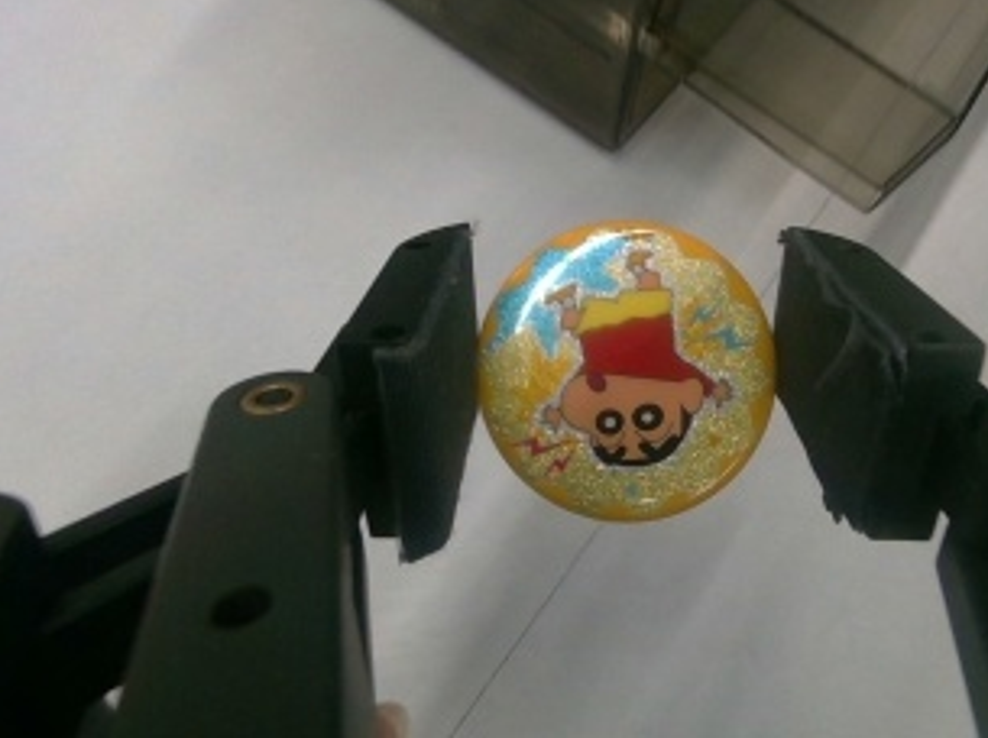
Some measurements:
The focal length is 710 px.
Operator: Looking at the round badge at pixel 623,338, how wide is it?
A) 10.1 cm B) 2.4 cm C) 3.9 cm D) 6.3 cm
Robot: C
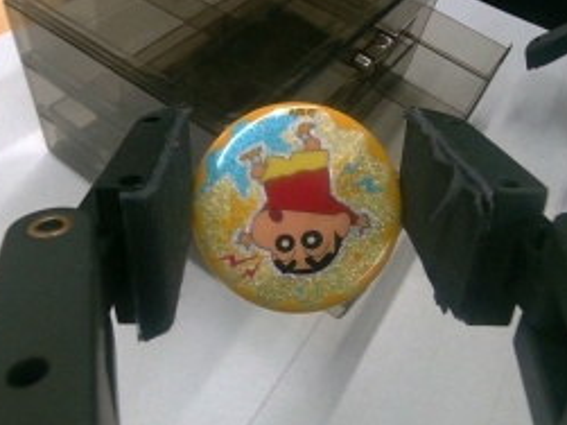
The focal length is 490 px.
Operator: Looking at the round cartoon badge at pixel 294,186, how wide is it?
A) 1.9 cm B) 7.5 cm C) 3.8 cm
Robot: C
